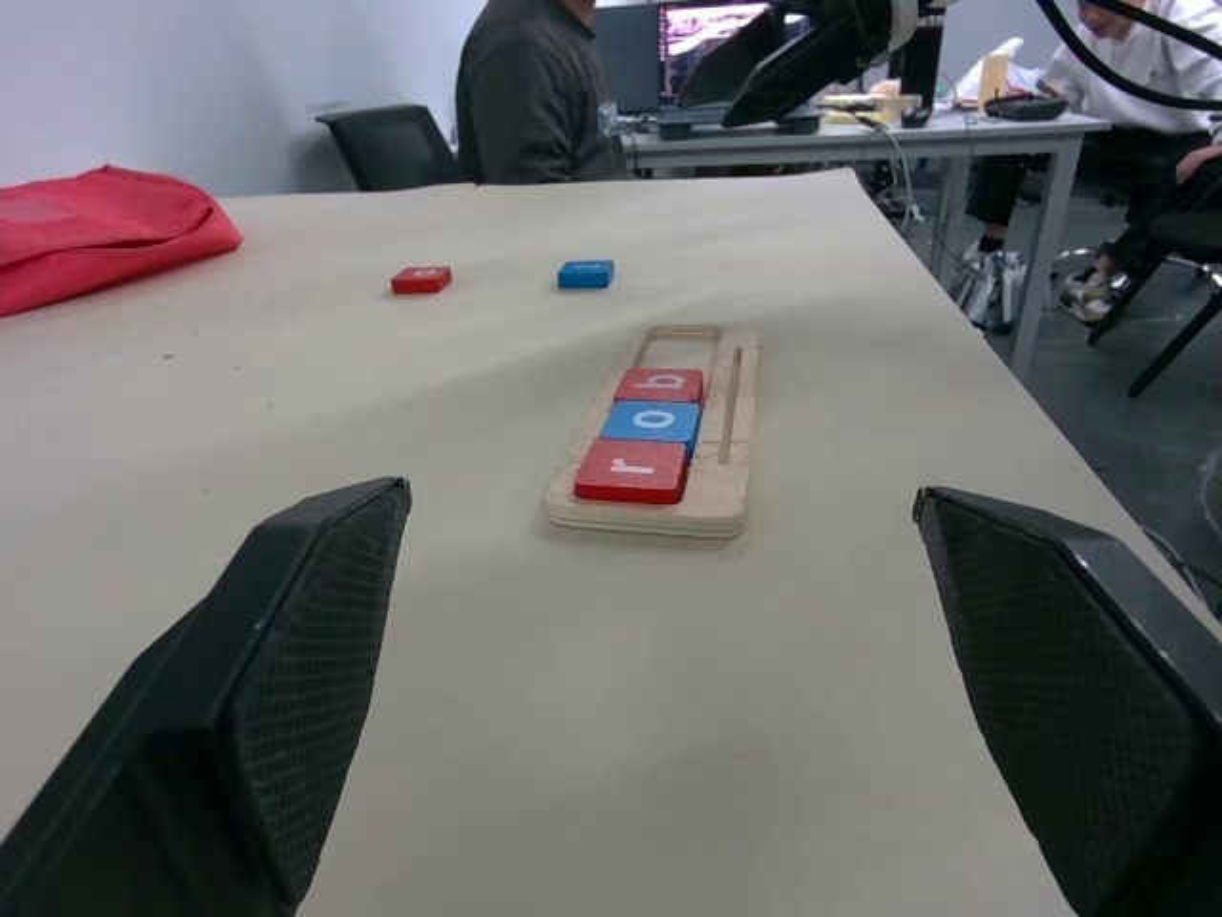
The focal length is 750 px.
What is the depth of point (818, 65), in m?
0.312
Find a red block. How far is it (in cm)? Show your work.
Position in the image: (621, 472)
Edge pixels: (582, 469), (686, 474)
Span in pixels = sqrt((686 - 582)^2 + (474 - 469)^2) = 104 px
Real span ≈ 3.0 cm
Distance from the camera = focal length * real span / span in pixels = 750 * 3.0 / 104 = 21.6 cm
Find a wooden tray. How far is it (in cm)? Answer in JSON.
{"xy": [711, 511], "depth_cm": 20.1}
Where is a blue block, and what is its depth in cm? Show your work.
Position in the image: (579, 276)
Edge pixels: (560, 274), (613, 274)
Span in pixels = 613 - 560 = 53 px
Real span ≈ 3.0 cm
Distance from the camera = focal length * real span / span in pixels = 750 * 3.0 / 53 = 42.5 cm
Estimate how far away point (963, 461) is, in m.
0.233
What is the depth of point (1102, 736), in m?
0.065
